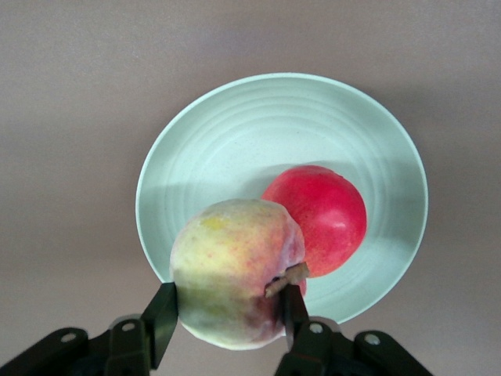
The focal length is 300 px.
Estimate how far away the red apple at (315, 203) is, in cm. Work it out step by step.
Actual size ≈ 7.1 cm
Edges: (293, 167), (348, 258)
Size in the image = √((348 - 293)² + (258 - 167)²) = 106 px
Depth = focal length · actual size / size in the image = 300 · 7.1 / 106 = 20.1 cm
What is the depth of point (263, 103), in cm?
22.0
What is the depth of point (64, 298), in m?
0.30
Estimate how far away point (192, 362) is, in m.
0.32
